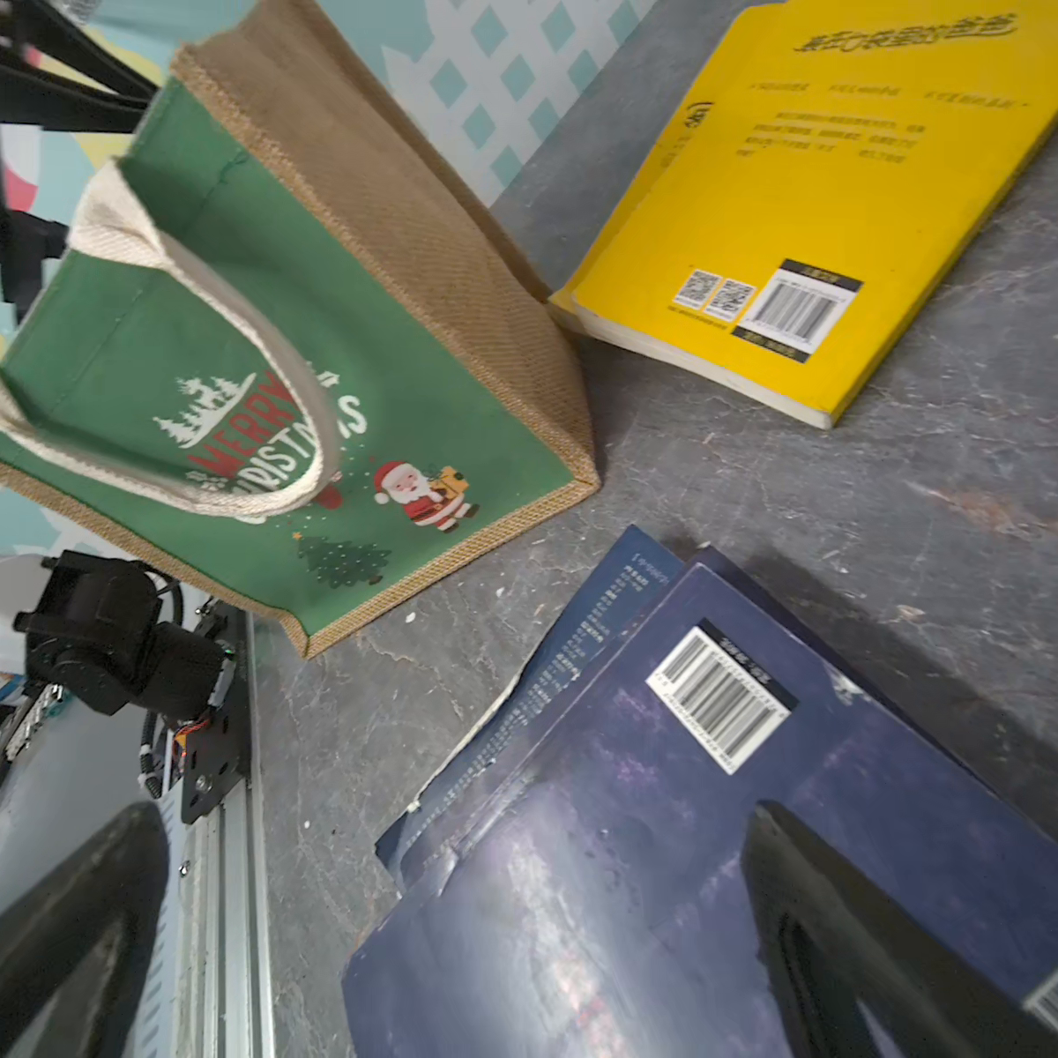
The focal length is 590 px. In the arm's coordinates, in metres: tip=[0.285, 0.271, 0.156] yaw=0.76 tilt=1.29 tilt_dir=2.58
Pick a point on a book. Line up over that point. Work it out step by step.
Book: pixel (773, 255)
Where the gripper would land: (726, 947)
Gap right in the picture ≈ 0.092 m
Gap up in the picture ≈ 0.231 m
Picture right, in the arm's axes = (cos(yaw), sin(yaw)) = (cos(0.76), sin(0.76)) = (0.725, 0.689)
Picture up, in the arm's axes = (-sin(yaw), cos(yaw)) = (-0.689, 0.725)
Move = gap right · picture right + gap up · picture up = 0.092 · (0.725, 0.689) + 0.231 · (-0.689, 0.725) = (-0.092, 0.231) m
Target = tip + move = (0.285, 0.271) + (-0.092, 0.231) = (0.193, 0.502) m
Length of the move = √((-0.092)² + 0.231²) = 0.249 m
Lined up to begin with (within 0.02 m)? 0.249 ≥ 0.02, so no
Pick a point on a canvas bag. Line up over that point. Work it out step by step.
Canvas bag: pixel (286, 248)
Where the gripper would land: (726, 947)
Gap right in the picture ≈ -0.056 m
Gap up in the picture ≈ 0.201 m
Picture right, in the arm's axes = (cos(yaw), sin(yaw)) = (cos(0.76), sin(0.76)) = (0.725, 0.689)
Picture up, in the arm's axes = (-sin(yaw), cos(yaw)) = (-0.689, 0.725)
Move = gap right · picture right + gap up · picture up = -0.056 · (0.725, 0.689) + 0.201 · (-0.689, 0.725) = (-0.179, 0.107) m
Target = tip + move = (0.285, 0.271) + (-0.179, 0.107) = (0.106, 0.378) m
Length of the move = √((-0.179)² + 0.107²) = 0.209 m
Lined up to begin with (within 0.02 m)? 0.209 ≥ 0.02, so no
